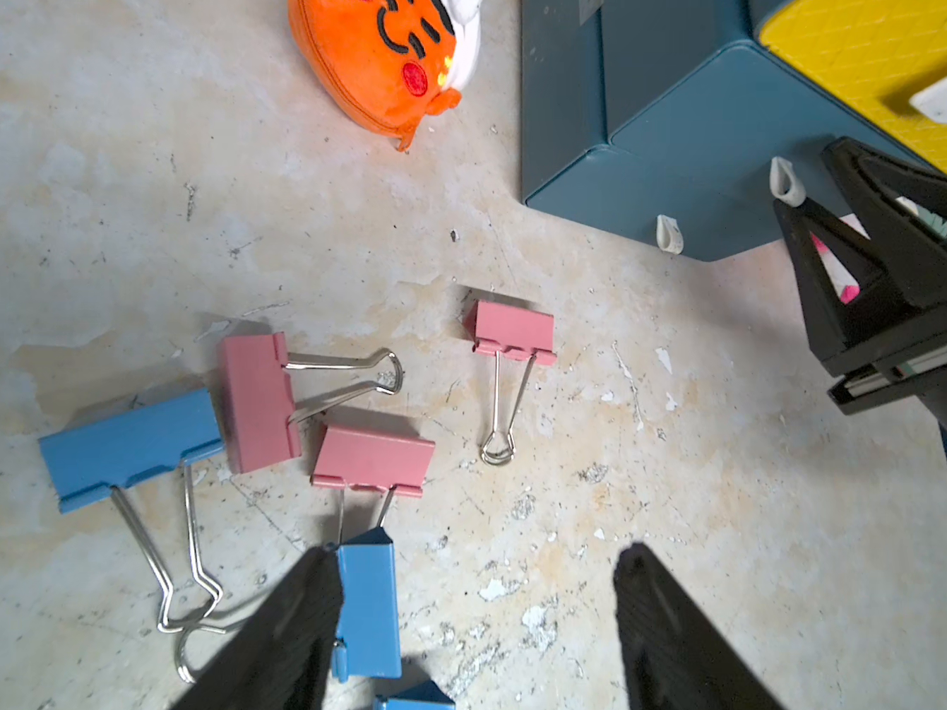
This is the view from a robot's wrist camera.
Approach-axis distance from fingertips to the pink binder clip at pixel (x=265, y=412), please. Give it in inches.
3.6 inches
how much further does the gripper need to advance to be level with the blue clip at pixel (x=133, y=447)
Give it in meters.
0.068 meters
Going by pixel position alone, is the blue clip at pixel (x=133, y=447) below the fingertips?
no
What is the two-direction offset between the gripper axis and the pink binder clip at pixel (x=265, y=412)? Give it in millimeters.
91 millimeters left / 39 millimeters down
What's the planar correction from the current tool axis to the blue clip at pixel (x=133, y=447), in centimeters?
12.8 centimeters left / 3.4 centimeters down
